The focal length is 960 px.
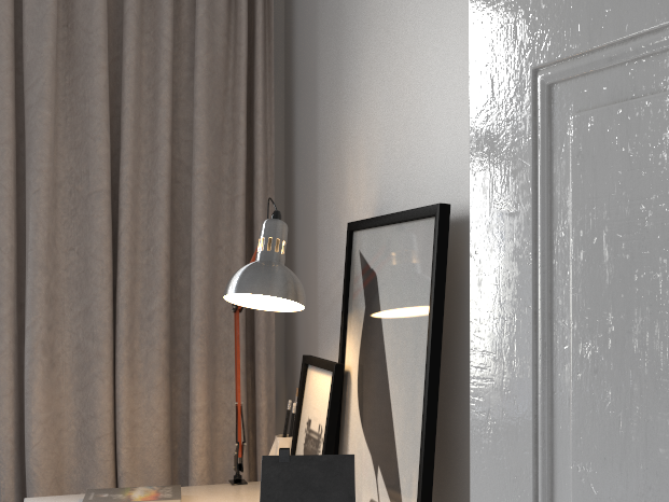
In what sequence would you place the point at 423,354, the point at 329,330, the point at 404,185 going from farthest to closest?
the point at 329,330 → the point at 404,185 → the point at 423,354

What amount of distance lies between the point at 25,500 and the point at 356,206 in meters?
1.01

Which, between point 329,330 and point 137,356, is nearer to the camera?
point 329,330

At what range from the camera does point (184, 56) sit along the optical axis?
258 cm

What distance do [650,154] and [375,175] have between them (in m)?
1.12

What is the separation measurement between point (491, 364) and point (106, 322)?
1.56m

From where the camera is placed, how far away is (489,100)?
1072mm

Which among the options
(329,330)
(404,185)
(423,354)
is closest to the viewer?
(423,354)

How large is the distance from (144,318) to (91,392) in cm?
23

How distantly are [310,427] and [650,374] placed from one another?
4.10 ft

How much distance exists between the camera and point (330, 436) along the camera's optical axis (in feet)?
6.11

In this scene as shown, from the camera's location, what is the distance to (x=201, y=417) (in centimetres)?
243

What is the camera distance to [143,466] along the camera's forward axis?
2434 millimetres

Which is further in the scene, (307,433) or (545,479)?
(307,433)

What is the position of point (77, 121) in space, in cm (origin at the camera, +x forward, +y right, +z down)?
(246, -65, -33)

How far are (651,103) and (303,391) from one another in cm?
138

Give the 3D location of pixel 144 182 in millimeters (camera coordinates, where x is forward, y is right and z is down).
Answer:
(2513, -489, -176)

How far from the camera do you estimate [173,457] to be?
99.1 inches

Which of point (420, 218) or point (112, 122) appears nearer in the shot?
point (420, 218)

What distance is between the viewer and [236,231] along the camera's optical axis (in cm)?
254

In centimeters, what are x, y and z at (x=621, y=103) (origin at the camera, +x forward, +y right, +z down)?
(88, 27, -14)

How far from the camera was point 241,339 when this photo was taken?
2519 millimetres

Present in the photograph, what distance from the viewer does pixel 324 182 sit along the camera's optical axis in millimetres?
2308
